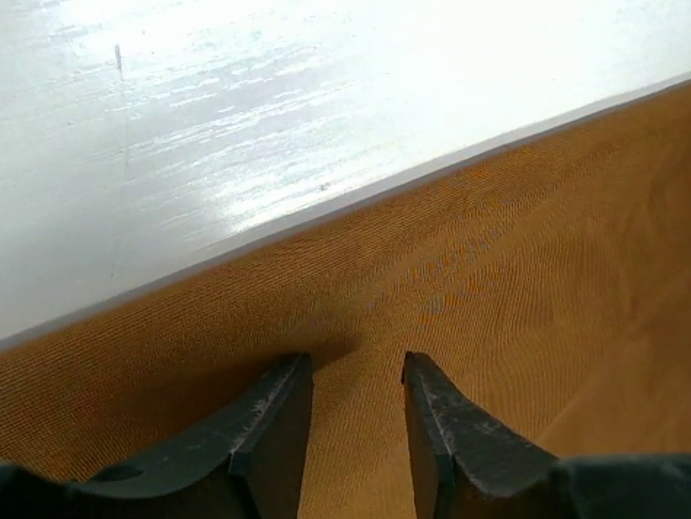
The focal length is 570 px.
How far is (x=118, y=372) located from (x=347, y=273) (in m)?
0.06

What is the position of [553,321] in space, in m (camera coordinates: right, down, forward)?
(0.074, 0.022, 0.199)

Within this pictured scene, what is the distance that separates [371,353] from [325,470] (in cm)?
3.8

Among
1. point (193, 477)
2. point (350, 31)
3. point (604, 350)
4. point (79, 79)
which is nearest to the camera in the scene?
point (193, 477)

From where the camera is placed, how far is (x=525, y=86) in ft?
0.53

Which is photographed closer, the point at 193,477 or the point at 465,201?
the point at 193,477

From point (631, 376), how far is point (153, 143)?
0.729ft

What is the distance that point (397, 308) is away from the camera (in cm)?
15.6

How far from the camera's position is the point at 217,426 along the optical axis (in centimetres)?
9.3

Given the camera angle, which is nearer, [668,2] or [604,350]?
[668,2]

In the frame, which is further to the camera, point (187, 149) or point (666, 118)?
point (666, 118)

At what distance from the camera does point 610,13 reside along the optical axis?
16.8 cm

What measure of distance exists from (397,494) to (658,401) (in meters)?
0.16

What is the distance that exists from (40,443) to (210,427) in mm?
49

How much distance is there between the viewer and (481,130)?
157 millimetres

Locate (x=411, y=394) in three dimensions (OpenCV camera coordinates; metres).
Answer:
(0.014, 0.028, 0.116)

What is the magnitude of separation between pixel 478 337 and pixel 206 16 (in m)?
0.12

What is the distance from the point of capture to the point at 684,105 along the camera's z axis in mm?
198

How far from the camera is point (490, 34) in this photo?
149mm

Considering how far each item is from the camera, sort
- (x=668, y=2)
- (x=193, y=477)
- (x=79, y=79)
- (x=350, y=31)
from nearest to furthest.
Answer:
(x=193, y=477)
(x=79, y=79)
(x=350, y=31)
(x=668, y=2)

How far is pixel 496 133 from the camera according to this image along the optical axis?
0.16 m

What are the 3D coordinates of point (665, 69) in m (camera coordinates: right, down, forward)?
(0.108, -0.064, 0.190)

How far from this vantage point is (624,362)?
0.24m
